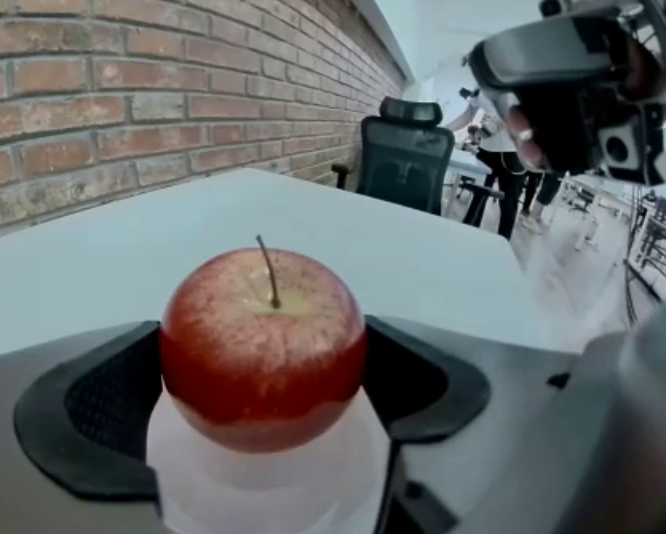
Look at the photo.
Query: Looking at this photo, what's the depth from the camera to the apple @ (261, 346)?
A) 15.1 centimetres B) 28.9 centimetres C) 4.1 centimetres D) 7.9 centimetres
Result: D
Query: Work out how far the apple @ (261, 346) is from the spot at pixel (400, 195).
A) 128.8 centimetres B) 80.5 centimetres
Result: A
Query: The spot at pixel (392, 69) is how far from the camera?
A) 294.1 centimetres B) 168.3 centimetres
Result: B
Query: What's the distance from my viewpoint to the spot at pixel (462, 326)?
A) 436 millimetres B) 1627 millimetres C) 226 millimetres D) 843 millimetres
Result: C
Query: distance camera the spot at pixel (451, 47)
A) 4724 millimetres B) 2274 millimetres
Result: B
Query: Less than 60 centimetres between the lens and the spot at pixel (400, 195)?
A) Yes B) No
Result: B
